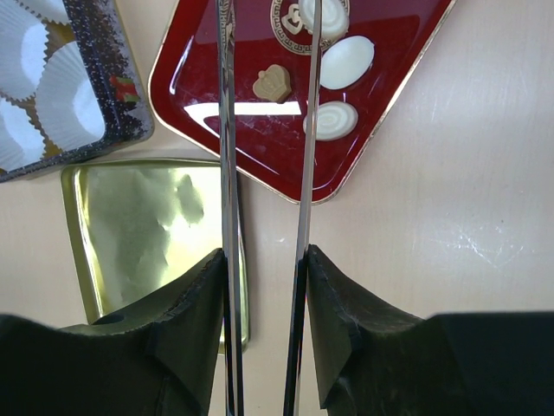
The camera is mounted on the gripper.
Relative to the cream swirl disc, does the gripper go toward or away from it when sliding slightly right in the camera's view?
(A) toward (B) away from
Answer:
(A)
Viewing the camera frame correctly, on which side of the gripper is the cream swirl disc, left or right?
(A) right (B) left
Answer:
(A)
